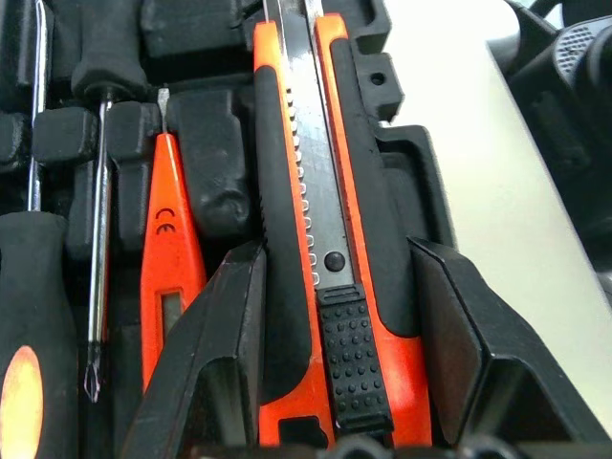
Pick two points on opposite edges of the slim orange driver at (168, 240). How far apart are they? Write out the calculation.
Real size ≈ 1.4 cm
Edges: (145, 240), (197, 240)
Size in pixels = 197 - 145 = 52 px
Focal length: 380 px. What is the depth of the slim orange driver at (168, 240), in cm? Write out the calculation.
Distance = focal length · real size / size in pixels = 380 · 1.4 / 52 = 10.2 cm
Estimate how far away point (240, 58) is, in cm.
12.9
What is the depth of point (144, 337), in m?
0.092
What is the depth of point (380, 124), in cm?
10.9
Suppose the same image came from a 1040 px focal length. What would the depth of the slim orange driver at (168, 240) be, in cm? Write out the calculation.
Distance = focal length · real size / size in pixels = 1040 · 1.4 / 52 = 28.0 cm
